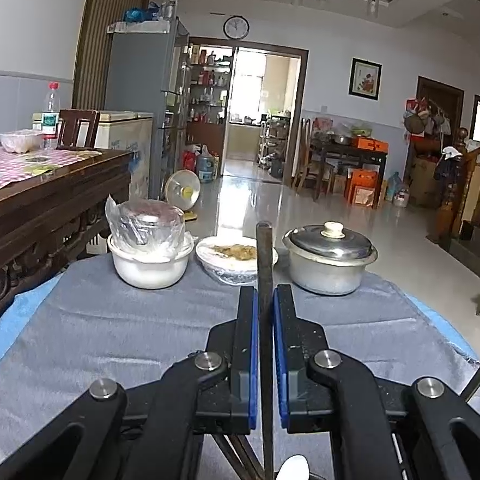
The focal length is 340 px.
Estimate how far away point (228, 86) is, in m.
4.734
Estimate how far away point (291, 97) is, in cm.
494.8
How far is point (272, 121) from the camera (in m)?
5.076
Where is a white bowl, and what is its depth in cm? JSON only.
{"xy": [140, 273], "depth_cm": 61.9}
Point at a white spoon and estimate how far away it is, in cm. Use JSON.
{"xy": [292, 478], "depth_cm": 19.7}
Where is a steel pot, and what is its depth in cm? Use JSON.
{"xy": [331, 256], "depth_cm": 68.7}
